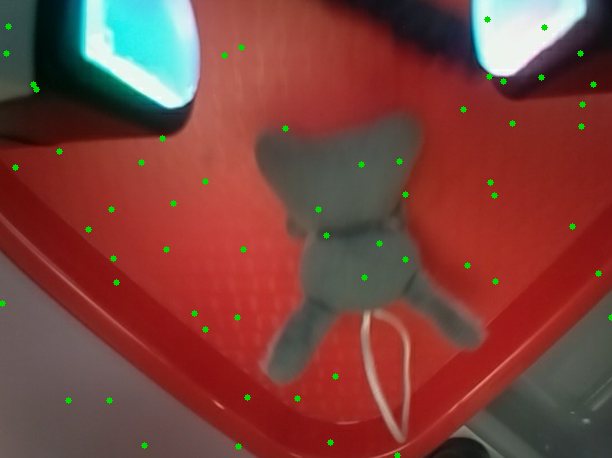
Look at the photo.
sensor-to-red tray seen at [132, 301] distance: 6.0 inches
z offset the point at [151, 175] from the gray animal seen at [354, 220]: 1.4 inches
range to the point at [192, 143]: 5.6 inches
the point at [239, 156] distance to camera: 5.6 inches
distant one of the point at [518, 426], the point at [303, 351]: The point at [518, 426]
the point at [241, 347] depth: 6.2 inches
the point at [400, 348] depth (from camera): 6.0 inches
